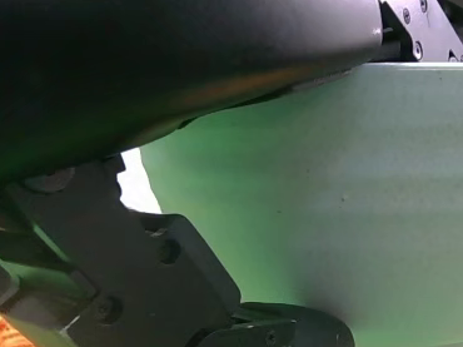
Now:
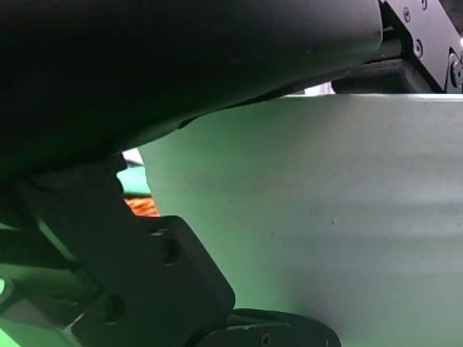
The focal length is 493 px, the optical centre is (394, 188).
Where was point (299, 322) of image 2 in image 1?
on the gripper
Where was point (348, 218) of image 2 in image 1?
moved
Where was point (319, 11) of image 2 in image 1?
moved
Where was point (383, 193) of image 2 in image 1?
moved
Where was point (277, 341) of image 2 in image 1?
on the gripper
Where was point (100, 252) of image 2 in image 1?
on the gripper
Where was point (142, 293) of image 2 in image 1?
on the gripper
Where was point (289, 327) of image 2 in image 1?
on the gripper
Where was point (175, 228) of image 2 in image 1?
on the gripper
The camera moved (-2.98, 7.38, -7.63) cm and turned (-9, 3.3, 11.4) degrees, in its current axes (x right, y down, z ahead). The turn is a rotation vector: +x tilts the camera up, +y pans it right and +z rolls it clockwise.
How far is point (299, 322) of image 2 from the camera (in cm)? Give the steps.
Match in image 1: it moves with the camera, so can't triangulate
Estimated depth ≈ 9.2 cm
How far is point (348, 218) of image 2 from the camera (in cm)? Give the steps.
Match in image 1: it moved, so can't triangulate
Estimated depth ≈ 9.5 cm
